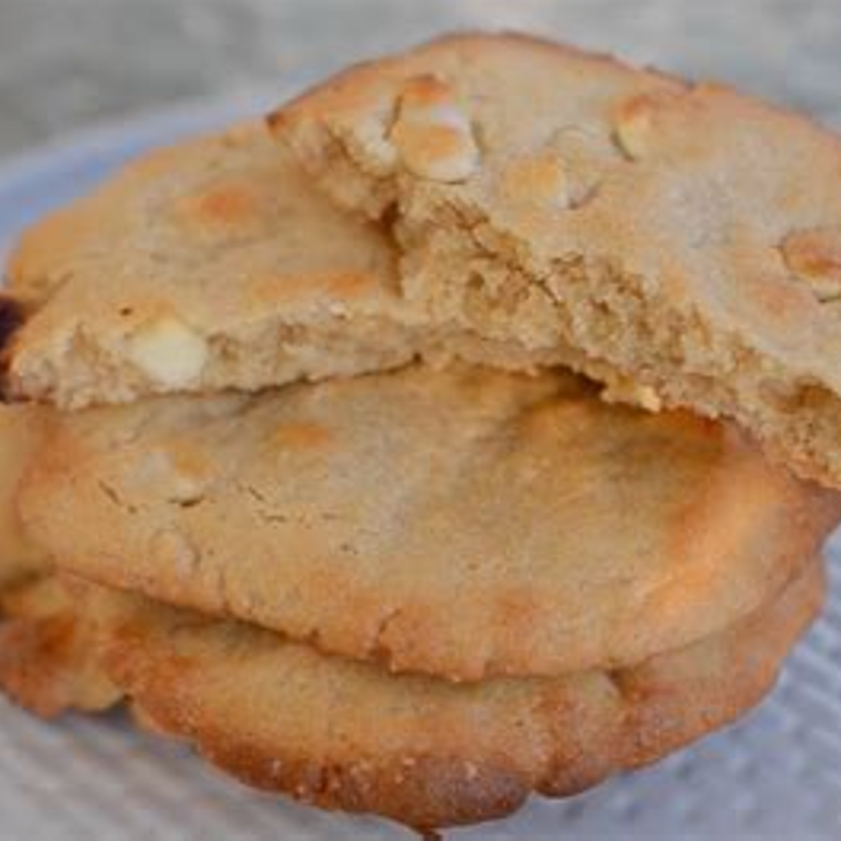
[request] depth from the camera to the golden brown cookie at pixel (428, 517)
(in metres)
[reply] Depth: 0.275 metres.
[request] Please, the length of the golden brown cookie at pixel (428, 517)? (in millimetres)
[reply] It's 82 millimetres long.
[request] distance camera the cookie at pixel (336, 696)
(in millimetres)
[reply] 275 millimetres from the camera.
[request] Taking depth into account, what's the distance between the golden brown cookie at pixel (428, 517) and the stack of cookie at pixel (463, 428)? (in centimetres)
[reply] Close to 1.4 centimetres.
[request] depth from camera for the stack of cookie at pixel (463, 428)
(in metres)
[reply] The depth is 0.286 metres.
